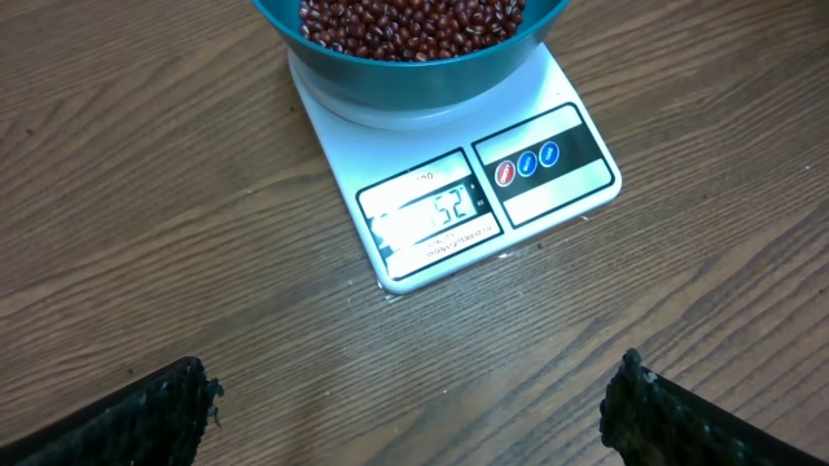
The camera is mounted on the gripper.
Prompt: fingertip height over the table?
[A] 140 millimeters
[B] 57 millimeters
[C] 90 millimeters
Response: [A] 140 millimeters

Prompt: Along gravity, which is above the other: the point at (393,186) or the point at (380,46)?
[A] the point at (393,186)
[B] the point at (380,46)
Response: [B] the point at (380,46)

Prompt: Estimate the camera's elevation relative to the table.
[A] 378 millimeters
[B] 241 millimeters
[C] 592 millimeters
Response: [B] 241 millimeters

